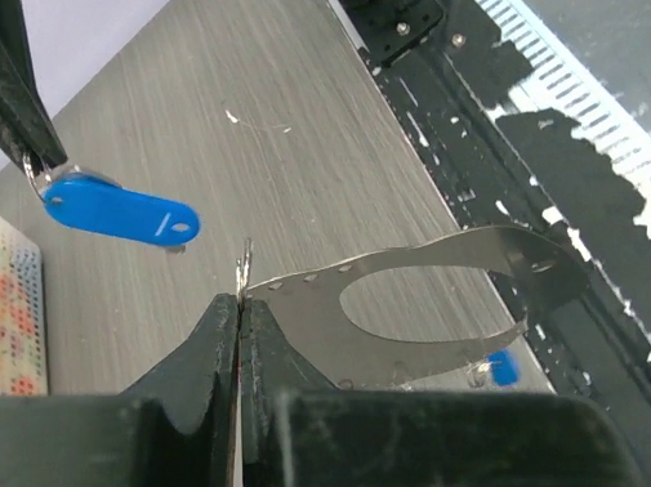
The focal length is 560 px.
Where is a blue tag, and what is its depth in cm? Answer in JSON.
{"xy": [97, 208], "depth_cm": 17.1}
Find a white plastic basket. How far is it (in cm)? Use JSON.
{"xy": [13, 347], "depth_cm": 63.9}
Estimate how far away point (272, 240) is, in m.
0.529
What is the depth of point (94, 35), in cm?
83.5
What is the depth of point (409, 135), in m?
0.469
